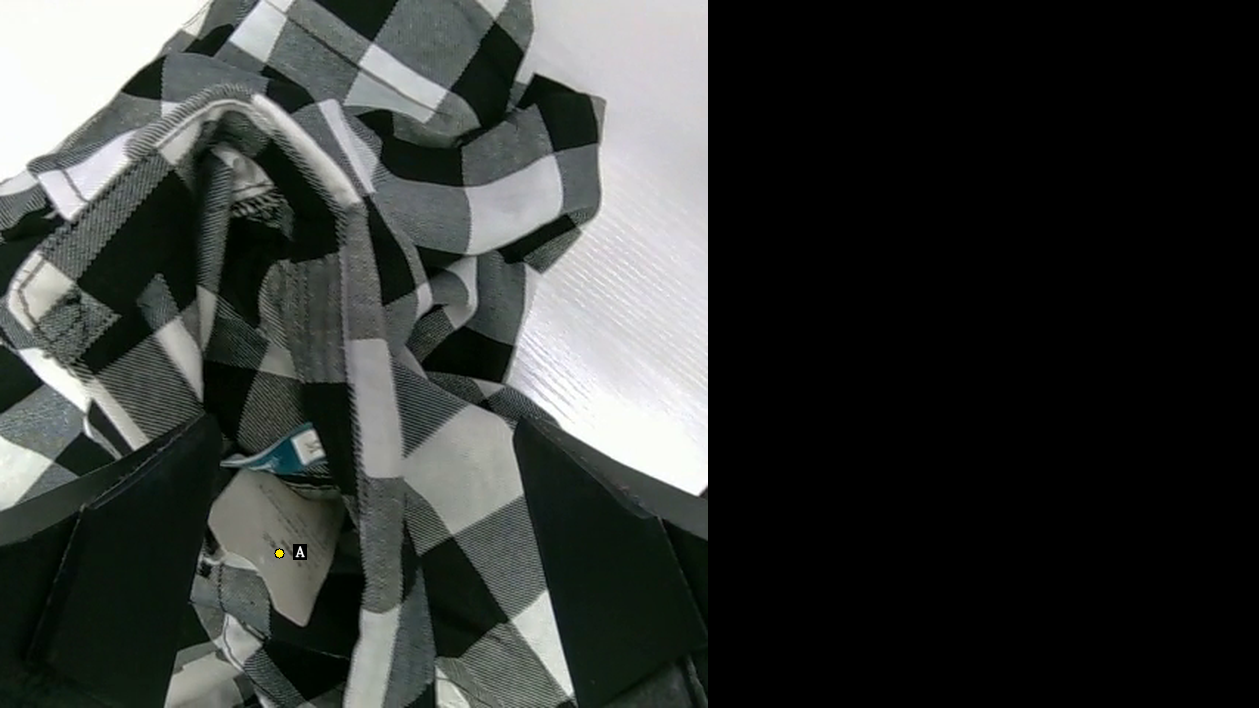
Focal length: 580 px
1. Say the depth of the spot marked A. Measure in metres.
0.18 m.
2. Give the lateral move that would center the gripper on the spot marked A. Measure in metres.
Left by 0.03 m.
